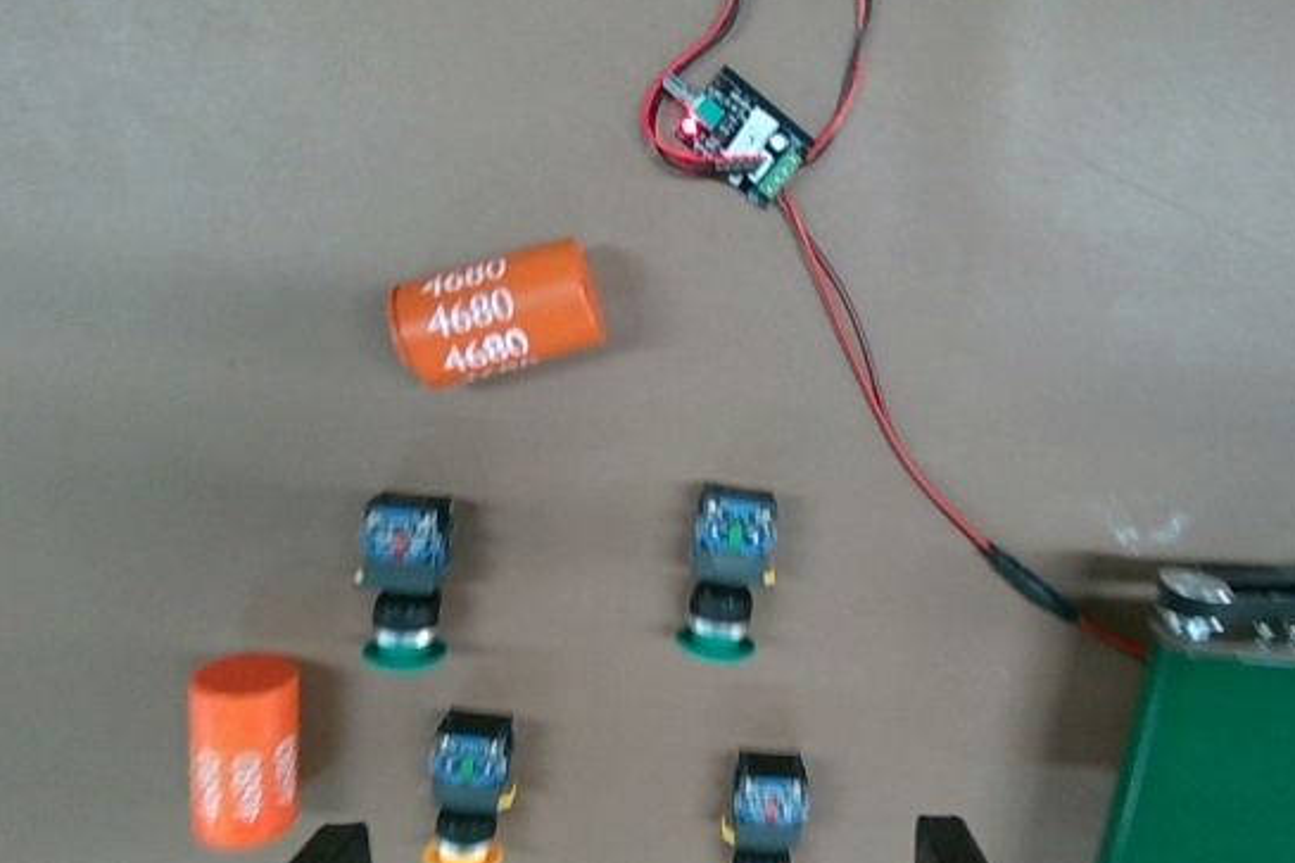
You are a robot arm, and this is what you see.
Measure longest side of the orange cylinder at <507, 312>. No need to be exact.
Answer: I'd put the orange cylinder at <507, 312> at 8 centimetres.
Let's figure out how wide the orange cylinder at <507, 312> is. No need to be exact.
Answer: 4 centimetres or so.
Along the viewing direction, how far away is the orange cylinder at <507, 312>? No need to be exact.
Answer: Roughly 37 centimetres.
